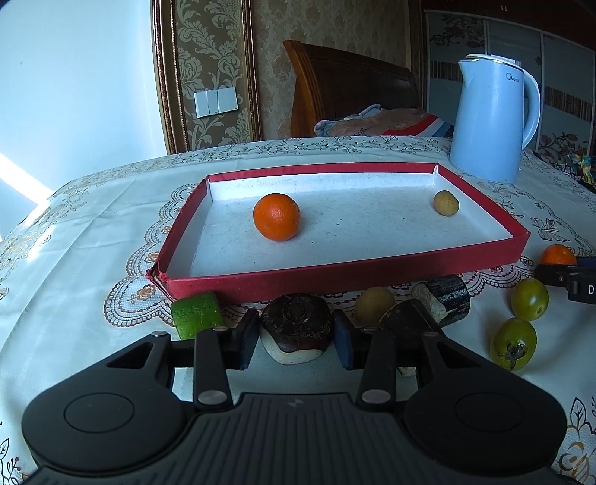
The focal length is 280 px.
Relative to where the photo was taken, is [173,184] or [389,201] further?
[173,184]

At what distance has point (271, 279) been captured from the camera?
6.93 inches

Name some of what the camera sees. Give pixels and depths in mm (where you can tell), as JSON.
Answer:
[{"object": "small tan fruit", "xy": [446, 202], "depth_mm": 274}, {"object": "red tray", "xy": [373, 276], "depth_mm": 187}, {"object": "light blue kettle", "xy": [494, 119], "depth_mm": 351}, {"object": "dark brown water chestnut", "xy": [296, 328]}]

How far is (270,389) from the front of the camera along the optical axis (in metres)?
0.138

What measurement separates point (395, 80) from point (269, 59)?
4.388 feet

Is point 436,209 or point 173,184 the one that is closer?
point 436,209

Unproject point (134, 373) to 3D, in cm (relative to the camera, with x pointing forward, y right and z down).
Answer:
(6.3, -4.4, 3.5)

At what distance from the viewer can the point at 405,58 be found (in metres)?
2.083

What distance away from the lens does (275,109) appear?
1.132m

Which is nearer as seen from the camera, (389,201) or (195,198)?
(195,198)

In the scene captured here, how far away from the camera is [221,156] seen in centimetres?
53.2

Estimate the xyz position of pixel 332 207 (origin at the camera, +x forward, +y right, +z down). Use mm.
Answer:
(307, 44, -45)

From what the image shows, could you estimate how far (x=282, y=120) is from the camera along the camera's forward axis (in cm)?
118.7

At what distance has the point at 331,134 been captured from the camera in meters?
1.087

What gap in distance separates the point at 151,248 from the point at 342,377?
219 mm

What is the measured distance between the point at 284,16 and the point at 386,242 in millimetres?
1268

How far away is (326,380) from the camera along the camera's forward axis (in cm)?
14.1

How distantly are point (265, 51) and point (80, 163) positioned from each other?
851 mm
